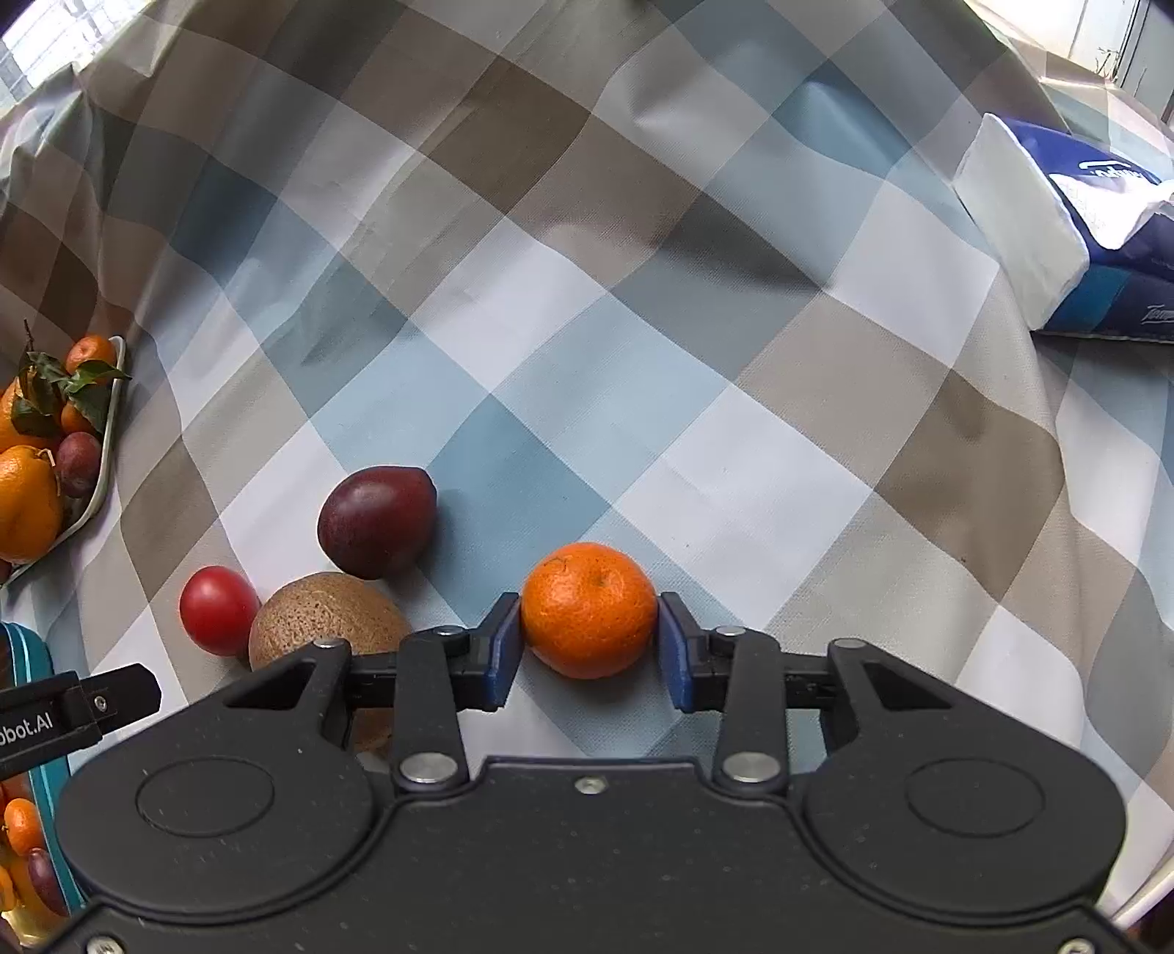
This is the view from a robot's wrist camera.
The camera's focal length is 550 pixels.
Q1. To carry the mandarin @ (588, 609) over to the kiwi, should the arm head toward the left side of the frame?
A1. yes

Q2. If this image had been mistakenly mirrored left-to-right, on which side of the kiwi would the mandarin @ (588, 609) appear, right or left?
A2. left

